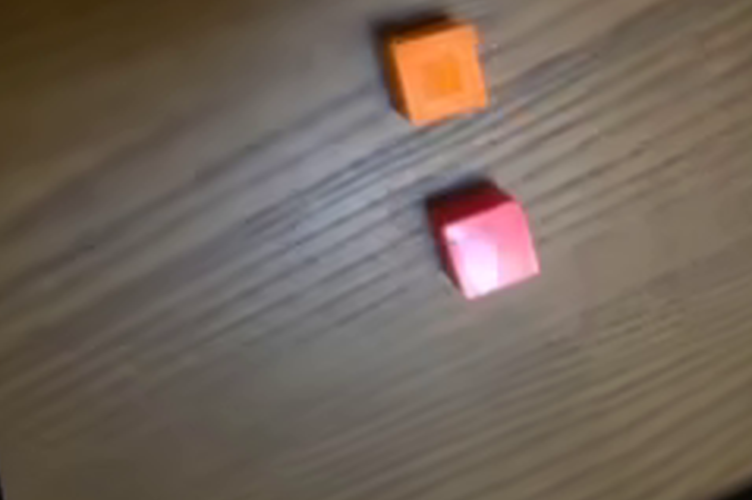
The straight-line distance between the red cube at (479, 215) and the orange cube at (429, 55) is 2.1 in.
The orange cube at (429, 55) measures 1.1 in across.
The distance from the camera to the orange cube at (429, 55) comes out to 12.3 in.
